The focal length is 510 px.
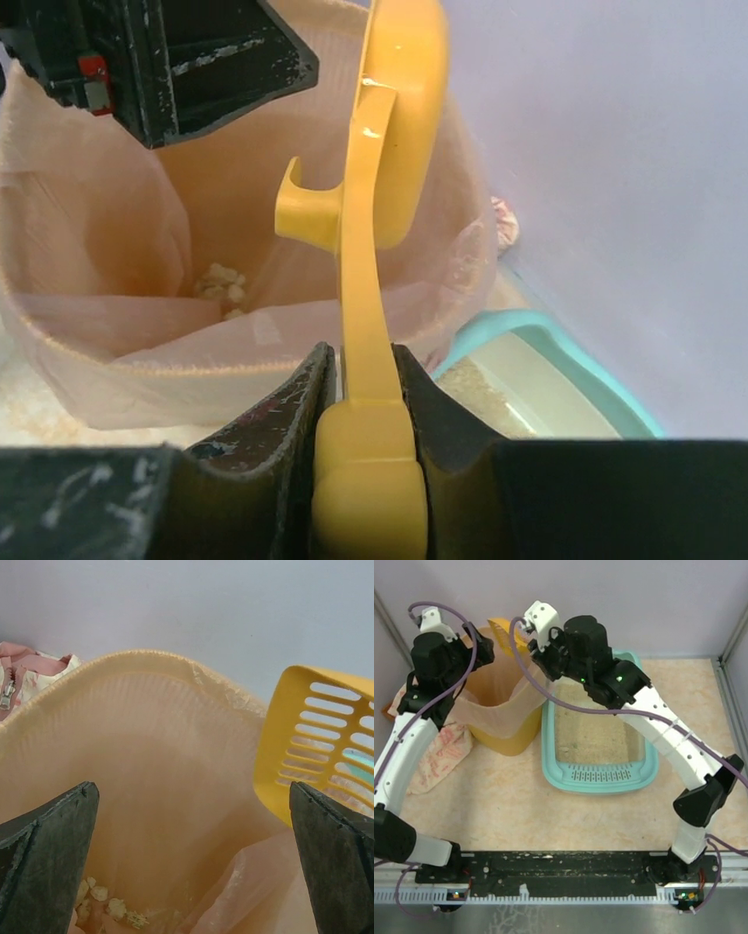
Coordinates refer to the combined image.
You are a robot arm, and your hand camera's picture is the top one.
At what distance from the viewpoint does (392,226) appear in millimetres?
175

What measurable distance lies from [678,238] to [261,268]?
1.336ft

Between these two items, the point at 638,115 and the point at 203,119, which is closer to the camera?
the point at 203,119

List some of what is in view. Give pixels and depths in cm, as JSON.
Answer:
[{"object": "litter box", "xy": [573, 374], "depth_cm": 46.5}, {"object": "yellow slotted scoop", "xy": [367, 292], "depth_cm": 11.7}]

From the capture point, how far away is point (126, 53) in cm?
14.6

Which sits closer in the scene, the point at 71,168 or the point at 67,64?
the point at 67,64

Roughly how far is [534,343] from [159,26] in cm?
41.5

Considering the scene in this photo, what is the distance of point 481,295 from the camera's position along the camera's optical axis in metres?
0.263

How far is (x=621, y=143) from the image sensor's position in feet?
1.592

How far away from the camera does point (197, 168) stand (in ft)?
1.313

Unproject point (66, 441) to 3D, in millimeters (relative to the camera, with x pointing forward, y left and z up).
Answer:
(452, 276, -146)

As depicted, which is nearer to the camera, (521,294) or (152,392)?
(152,392)

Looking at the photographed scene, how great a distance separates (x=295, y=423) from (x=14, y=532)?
0.056 meters

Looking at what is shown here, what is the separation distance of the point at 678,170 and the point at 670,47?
10.8 cm

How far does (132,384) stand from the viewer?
8.53 inches

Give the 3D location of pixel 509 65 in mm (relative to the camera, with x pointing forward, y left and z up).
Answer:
(533, -144, 227)

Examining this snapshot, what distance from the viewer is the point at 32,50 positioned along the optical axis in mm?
153

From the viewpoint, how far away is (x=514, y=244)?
2.157ft
